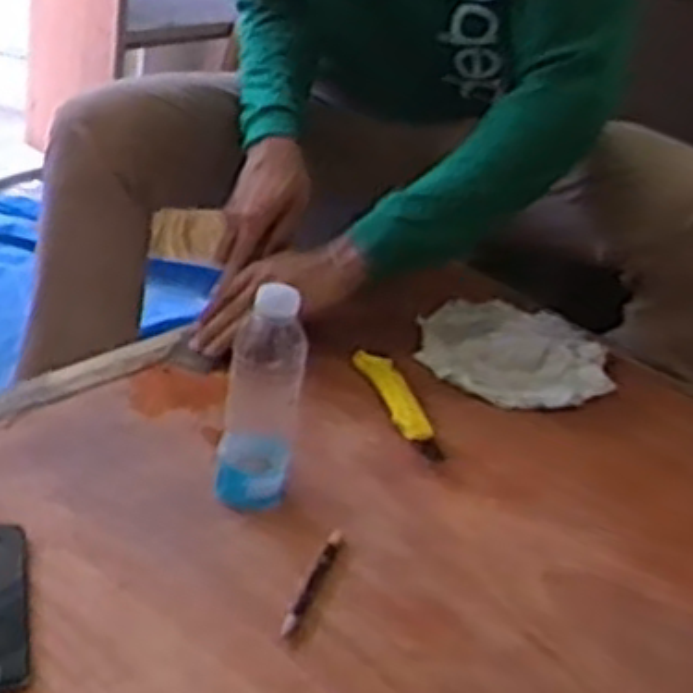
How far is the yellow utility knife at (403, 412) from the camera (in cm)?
112.6
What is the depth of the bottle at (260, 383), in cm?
94.4
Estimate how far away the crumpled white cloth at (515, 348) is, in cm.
120.2
